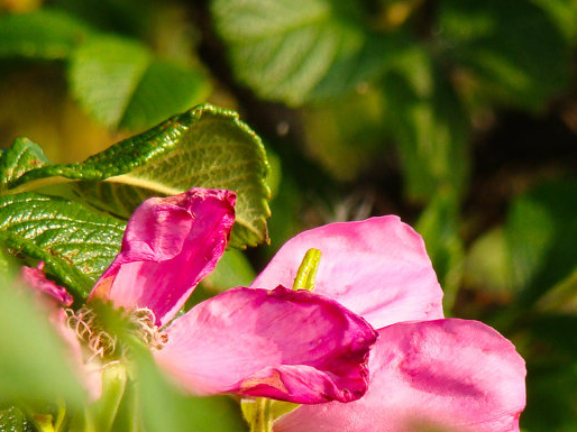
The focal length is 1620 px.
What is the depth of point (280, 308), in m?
0.197
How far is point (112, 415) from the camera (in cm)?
18.7
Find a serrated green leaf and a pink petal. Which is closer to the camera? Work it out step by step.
Serrated green leaf: pixel (180, 168), depth ≈ 22.8 cm
Pink petal: pixel (412, 404), depth ≈ 20.5 cm
Depths: 20.5 < 22.8
Closer: pink petal
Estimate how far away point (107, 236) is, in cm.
22.2
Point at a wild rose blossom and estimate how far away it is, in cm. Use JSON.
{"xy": [231, 318], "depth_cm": 19.9}
